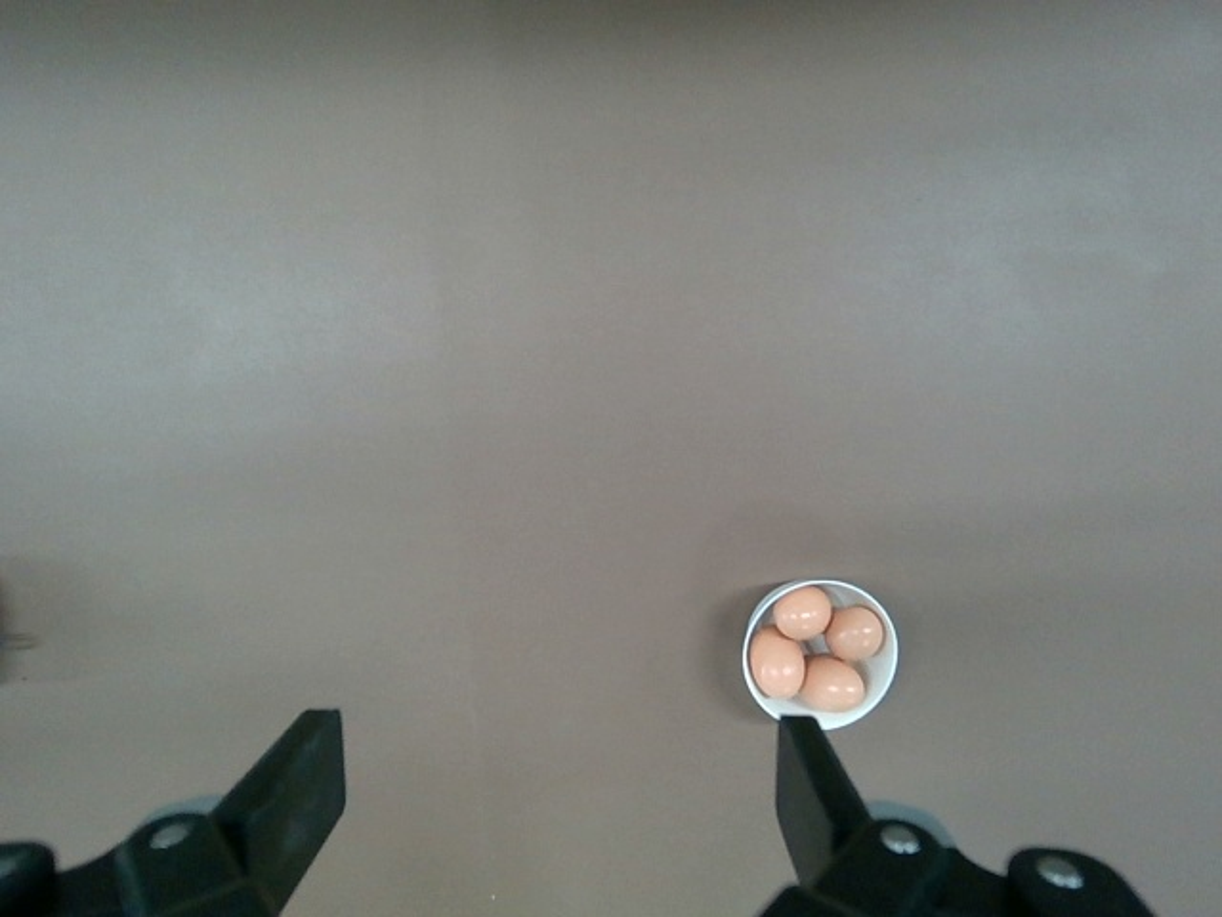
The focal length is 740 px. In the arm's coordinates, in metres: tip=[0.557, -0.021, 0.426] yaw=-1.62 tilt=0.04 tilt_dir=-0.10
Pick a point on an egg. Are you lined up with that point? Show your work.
Egg: at (778, 667)
Spot straight below the gripper: (596, 493)
Offset right in the image ≈ 0.137 m
Offset up in the image ≈ -0.129 m
Image right, in the arm's axes = (cos(yaw), sin(yaw)) = (cos(-1.62), sin(-1.62)) = (-0.049, -0.999)
Image up, in the arm's axes = (-sin(yaw), cos(yaw)) = (0.999, -0.049)
Move = offset right × image right + offset up × image up = 0.137 × (-0.049, -0.999) + (-0.129) × (0.999, -0.049) = (-0.136, -0.131) m
New position = tip + move = (0.557, -0.021) + (-0.136, -0.131) = (0.421, -0.152) m
Distance to move = √((-0.136)² + (-0.131)²) = 0.189 m
Lined up (within 0.02 m)? 0.189 ≥ 0.02, so no
